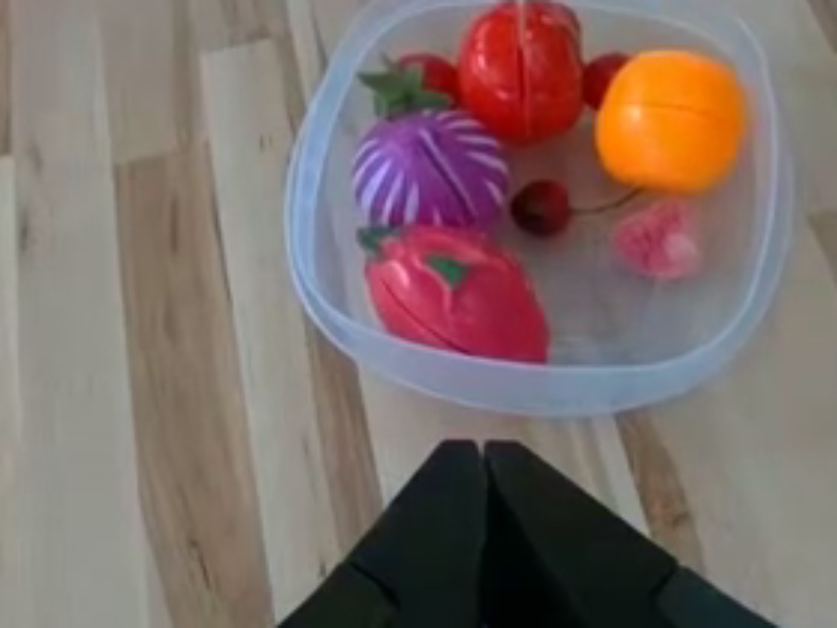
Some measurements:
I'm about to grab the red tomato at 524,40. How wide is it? 4.6 cm.
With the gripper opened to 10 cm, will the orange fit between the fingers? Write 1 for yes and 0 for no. 1
